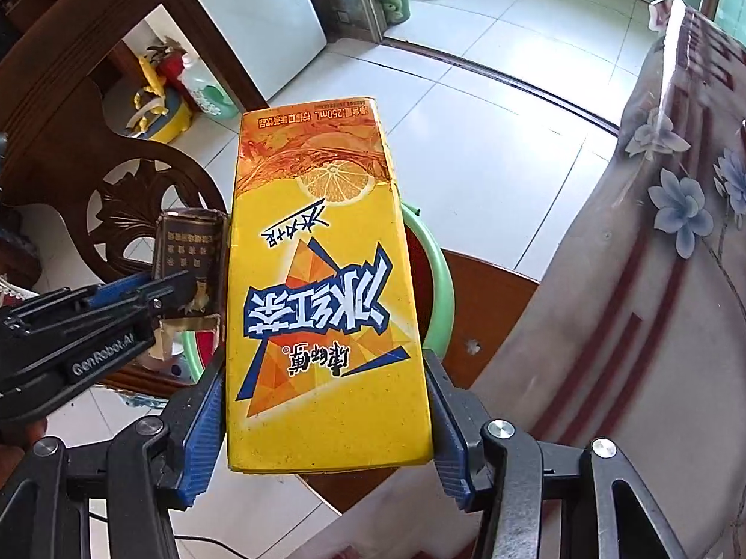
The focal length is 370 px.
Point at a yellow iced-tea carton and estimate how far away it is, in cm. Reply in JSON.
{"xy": [324, 362], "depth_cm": 9.6}
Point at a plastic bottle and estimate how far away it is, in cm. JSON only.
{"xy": [198, 79], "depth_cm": 137.4}
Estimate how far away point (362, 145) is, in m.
0.129
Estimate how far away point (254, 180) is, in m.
0.128
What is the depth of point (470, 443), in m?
0.071
